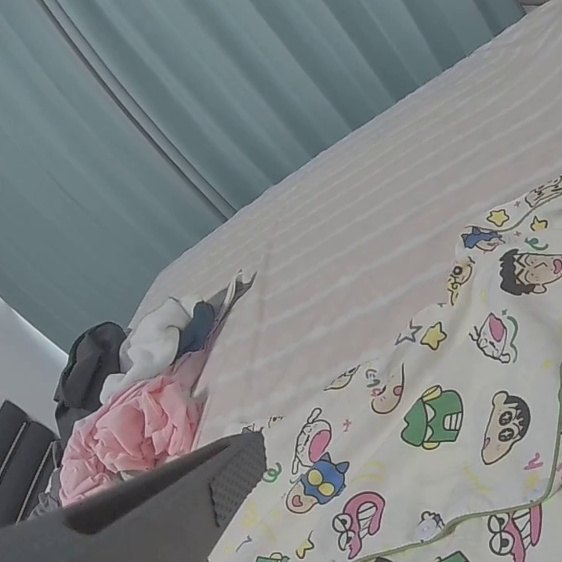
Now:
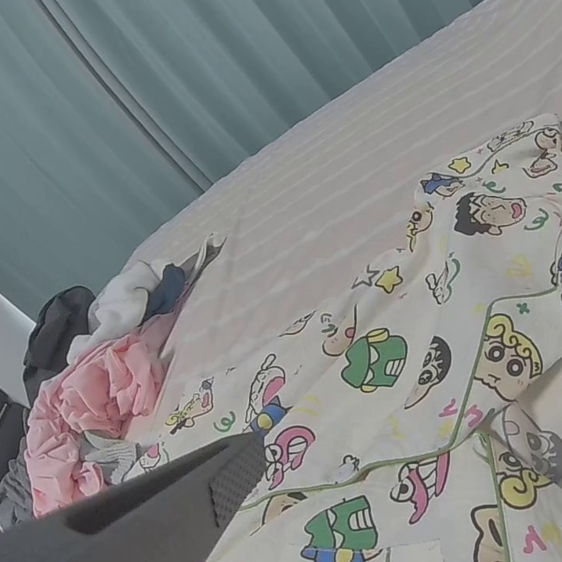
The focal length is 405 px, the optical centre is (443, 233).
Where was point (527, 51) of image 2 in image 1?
[556, 92]
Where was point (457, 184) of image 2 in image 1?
[497, 239]
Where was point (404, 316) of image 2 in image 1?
[455, 372]
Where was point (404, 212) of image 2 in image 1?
[443, 264]
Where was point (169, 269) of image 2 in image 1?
[199, 306]
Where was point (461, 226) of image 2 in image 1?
[507, 286]
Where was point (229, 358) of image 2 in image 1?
[269, 405]
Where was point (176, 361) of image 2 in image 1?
[211, 402]
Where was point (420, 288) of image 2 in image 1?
[466, 344]
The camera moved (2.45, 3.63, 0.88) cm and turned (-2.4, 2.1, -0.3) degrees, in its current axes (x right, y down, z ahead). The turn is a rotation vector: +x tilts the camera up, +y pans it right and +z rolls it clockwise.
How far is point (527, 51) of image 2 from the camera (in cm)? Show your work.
In image 1: (556, 92)
Lens distortion: too large to triangulate
Depth ≈ 56.8 cm
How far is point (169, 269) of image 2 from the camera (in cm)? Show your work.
In image 1: (199, 306)
Lens distortion: too large to triangulate
Depth ≈ 61.0 cm
